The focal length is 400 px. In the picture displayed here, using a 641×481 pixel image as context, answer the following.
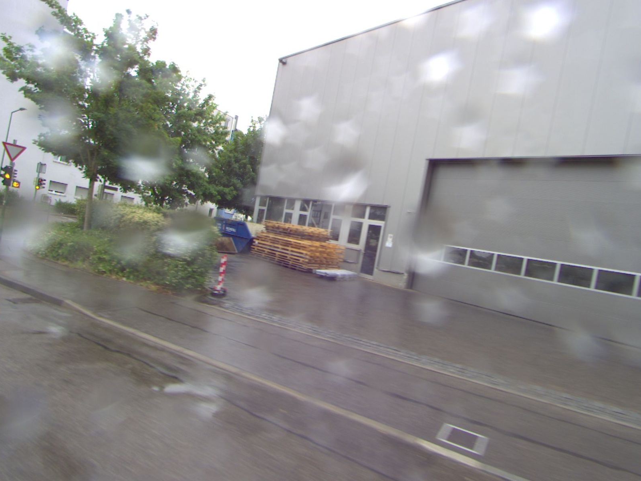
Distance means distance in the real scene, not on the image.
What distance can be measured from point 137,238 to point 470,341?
29.5 feet

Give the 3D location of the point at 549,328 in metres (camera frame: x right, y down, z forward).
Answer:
(6.71, 2.48, 11.65)

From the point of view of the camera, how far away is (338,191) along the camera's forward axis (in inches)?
741

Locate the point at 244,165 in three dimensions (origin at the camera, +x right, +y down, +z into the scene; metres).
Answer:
(-5.54, -5.24, 28.74)

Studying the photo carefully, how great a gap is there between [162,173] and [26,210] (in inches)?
895

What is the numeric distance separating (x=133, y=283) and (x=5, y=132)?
39.3m

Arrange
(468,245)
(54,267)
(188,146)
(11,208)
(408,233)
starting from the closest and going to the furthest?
1. (54,267)
2. (468,245)
3. (408,233)
4. (188,146)
5. (11,208)

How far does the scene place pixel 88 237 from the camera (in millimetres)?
11617

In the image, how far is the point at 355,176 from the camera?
18.2 m

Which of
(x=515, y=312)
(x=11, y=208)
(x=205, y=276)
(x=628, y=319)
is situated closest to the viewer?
(x=205, y=276)

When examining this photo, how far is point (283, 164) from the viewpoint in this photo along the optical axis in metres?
22.1

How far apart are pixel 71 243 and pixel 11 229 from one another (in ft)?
55.6

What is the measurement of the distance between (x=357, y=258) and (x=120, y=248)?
1009 cm

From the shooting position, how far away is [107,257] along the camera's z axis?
381 inches

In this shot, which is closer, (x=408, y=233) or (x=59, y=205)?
(x=408, y=233)

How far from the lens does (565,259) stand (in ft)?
40.4

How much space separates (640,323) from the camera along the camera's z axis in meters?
10.9

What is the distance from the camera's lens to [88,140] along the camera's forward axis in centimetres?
1400

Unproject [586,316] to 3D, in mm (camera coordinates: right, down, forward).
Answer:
(7814, 2165, 11712)

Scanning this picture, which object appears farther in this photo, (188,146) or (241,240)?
(188,146)

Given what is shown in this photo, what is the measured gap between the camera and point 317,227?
1997cm

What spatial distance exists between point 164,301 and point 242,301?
1620mm

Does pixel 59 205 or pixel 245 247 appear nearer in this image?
pixel 245 247
